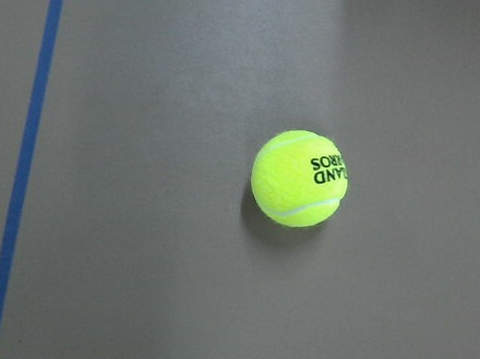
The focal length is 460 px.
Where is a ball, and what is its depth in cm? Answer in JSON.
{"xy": [298, 175], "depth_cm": 28.9}
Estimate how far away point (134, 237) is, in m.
0.331
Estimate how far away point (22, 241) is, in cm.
32.5
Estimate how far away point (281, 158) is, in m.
0.291
